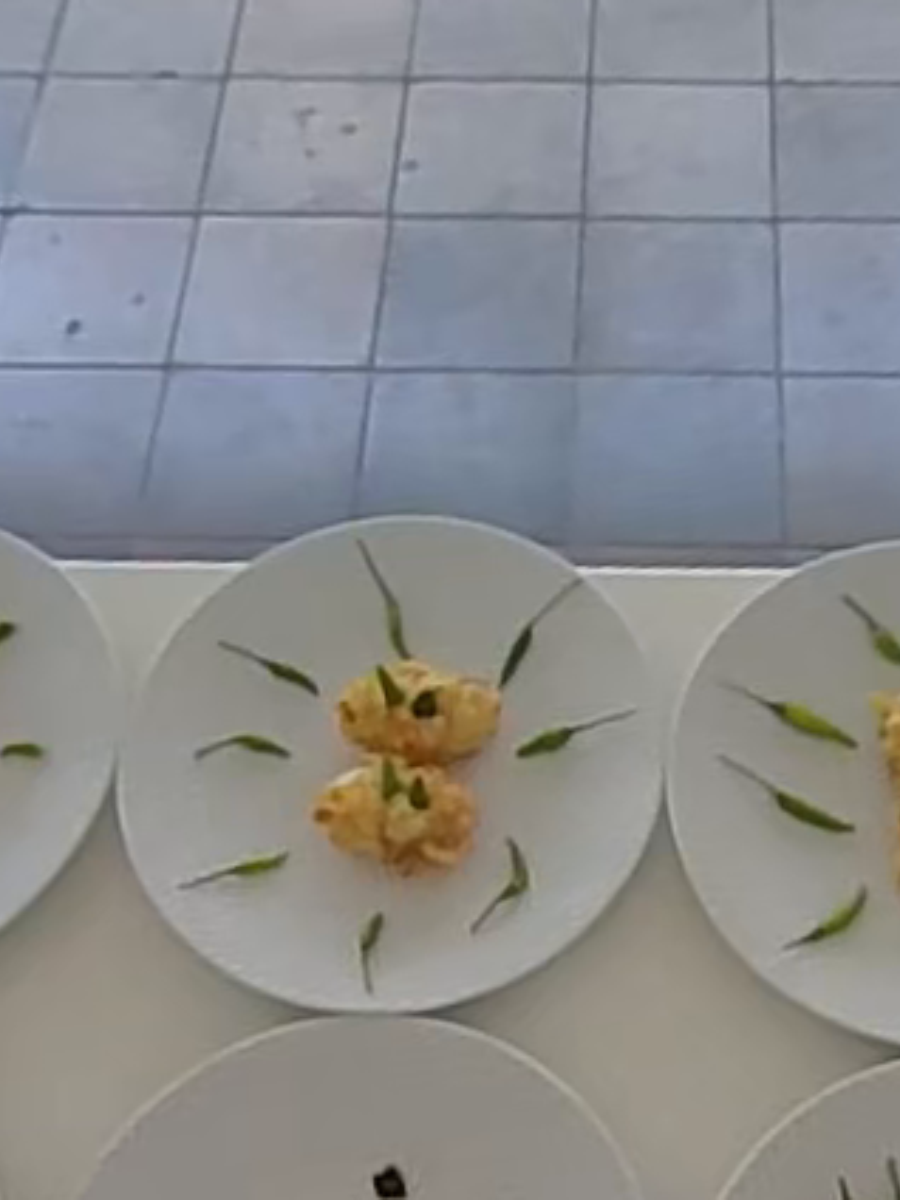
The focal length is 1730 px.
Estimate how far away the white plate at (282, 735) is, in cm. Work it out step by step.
Edges: (116, 764), (660, 764)
Actual size ~ 20.7 cm
Apparent size = 660 - 116 = 544 px
Distance from the camera = focal length * actual size / apparent size = 1730 * 20.7 / 544 = 65.8 cm
